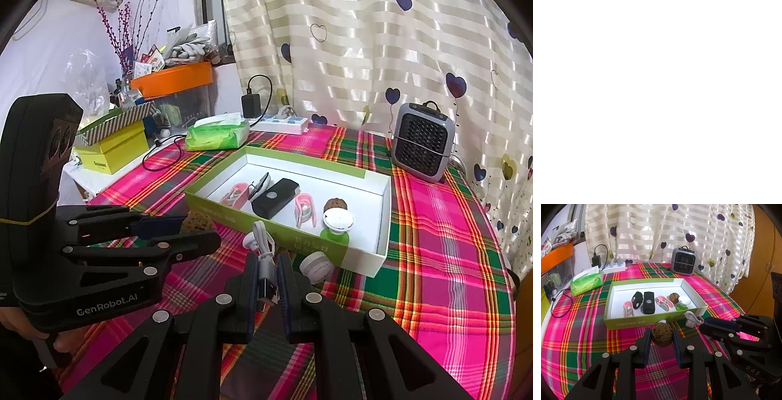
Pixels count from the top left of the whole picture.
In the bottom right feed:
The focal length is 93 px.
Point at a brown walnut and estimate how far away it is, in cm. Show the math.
Position in the image: (662, 334)
Endpoints: (652, 334), (672, 334)
Size in pixels = 672 - 652 = 20 px
Physical size ≈ 2.4 cm
Distance from the camera = focal length · physical size / size in pixels = 93 · 2.4 / 20 = 11.2 cm
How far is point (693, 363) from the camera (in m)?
0.058
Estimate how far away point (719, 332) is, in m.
0.098
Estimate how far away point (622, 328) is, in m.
0.176
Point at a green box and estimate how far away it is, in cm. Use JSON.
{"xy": [639, 323], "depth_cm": 17.9}
